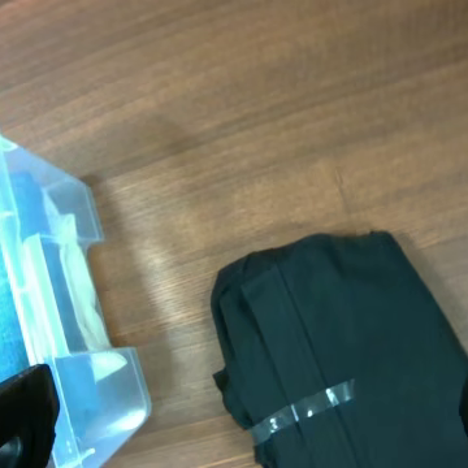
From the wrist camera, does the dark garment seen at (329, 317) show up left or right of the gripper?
right
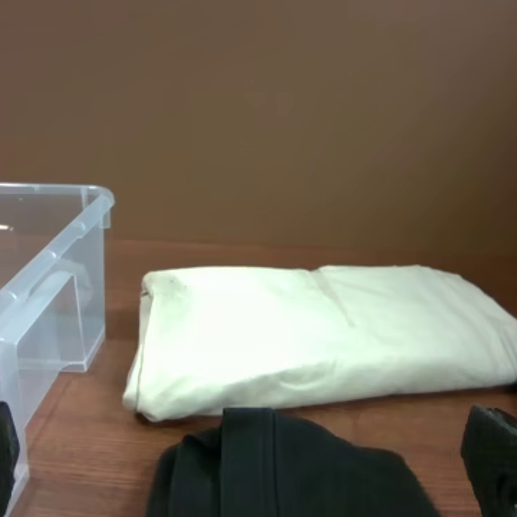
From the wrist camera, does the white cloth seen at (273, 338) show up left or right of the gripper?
right
